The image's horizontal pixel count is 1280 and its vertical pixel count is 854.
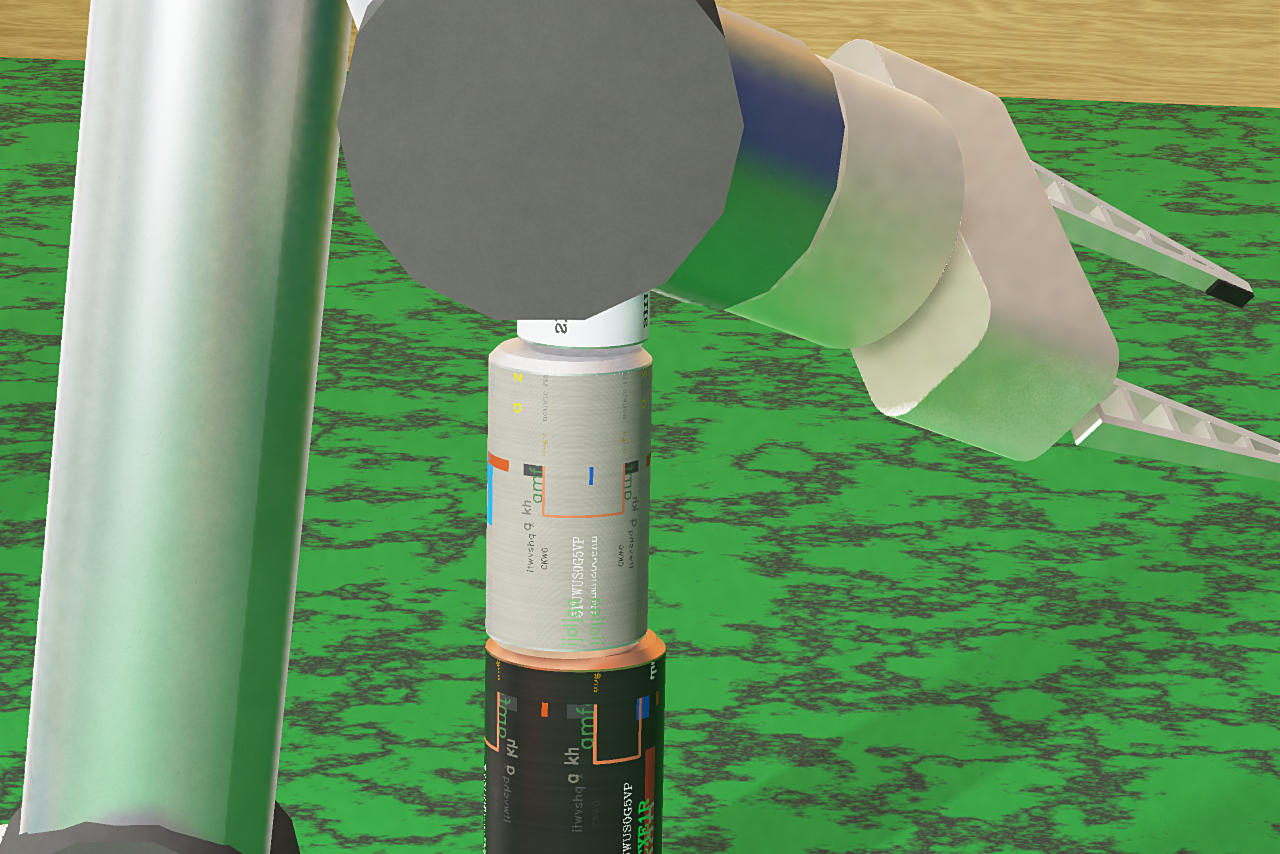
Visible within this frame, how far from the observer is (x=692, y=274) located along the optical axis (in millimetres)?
1101

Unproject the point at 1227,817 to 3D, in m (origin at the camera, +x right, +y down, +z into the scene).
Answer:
(0.276, 0.183, 2.048)

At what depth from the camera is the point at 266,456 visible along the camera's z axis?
1.25 metres

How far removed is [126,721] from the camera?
1.25 meters

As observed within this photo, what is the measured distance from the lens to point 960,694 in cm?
224.6

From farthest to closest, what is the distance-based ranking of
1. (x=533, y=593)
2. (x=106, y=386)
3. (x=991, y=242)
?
(x=533, y=593)
(x=106, y=386)
(x=991, y=242)

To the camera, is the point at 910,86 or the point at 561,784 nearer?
the point at 910,86

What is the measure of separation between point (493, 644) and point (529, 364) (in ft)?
0.41

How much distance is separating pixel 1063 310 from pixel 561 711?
25.31 inches

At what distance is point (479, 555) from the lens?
99.00 inches

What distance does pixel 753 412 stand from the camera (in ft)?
9.55

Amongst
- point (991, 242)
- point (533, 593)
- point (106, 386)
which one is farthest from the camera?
point (533, 593)

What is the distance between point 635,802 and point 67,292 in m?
0.57

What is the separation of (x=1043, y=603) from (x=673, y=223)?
141.5cm

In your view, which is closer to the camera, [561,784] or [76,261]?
[76,261]

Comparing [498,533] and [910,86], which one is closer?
[910,86]

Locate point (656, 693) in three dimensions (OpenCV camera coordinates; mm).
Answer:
(7, 109, 1777)

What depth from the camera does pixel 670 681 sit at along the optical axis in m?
2.26

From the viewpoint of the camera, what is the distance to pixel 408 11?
1.03 metres

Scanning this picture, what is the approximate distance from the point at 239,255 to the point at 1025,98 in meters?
3.23

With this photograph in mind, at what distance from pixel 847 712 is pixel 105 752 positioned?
0.99 meters

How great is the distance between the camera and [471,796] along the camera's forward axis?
6.752ft

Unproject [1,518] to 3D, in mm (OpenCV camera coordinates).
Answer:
(-378, 54, 2581)
